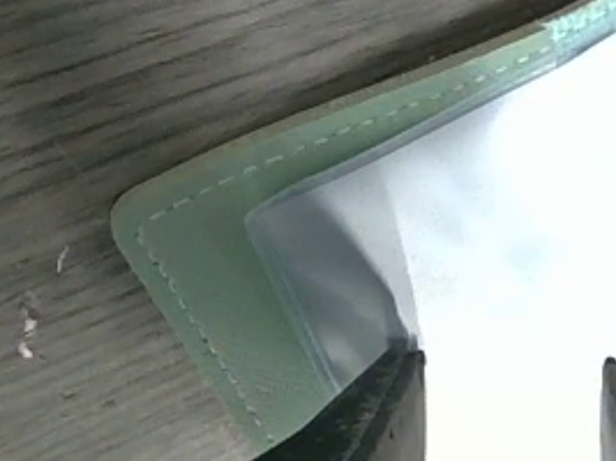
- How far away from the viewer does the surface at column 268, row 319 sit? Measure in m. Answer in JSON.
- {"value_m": 0.139}
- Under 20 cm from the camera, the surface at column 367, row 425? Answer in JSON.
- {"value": true}
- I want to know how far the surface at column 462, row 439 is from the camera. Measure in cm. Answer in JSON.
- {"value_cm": 16.4}
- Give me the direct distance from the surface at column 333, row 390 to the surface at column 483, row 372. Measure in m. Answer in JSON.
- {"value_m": 0.025}
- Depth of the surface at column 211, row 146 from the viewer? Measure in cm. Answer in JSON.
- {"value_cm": 12.4}
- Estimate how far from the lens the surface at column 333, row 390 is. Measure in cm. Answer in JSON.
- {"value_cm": 15.0}
